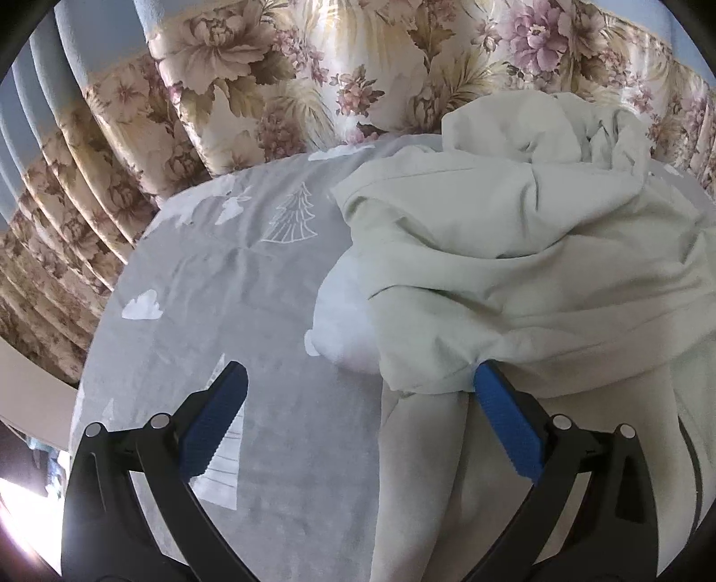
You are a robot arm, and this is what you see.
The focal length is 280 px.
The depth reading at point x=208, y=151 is 310 mm.
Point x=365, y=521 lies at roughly 97 mm from the camera.
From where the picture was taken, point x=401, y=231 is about 136 mm away.
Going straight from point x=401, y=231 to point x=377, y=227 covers 16 mm.
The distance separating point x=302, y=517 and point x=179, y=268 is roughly 238 mm.
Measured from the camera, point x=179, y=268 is 231 mm away.
